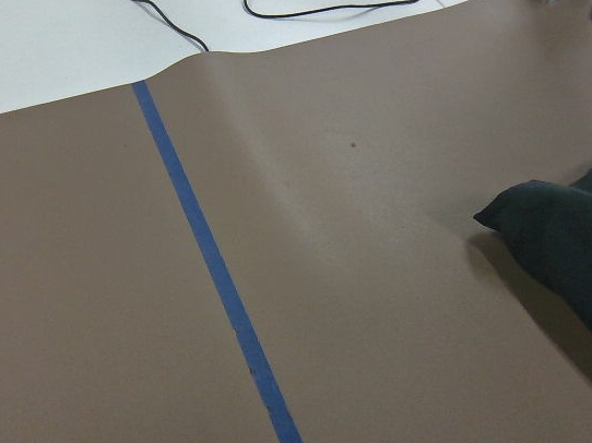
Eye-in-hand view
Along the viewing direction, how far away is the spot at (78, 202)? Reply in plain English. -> It's roughly 0.314 metres from the lens.
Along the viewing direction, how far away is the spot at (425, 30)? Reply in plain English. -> It's roughly 0.438 metres from the lens.
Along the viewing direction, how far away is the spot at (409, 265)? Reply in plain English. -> It's roughly 0.303 metres from the lens.
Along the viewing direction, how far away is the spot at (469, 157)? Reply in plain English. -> It's roughly 0.357 metres from the lens.
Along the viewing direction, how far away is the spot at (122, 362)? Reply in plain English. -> It's roughly 0.259 metres from the lens.
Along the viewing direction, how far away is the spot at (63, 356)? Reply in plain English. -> It's roughly 0.259 metres from the lens.
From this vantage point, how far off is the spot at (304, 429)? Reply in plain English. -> It's about 0.246 metres away.
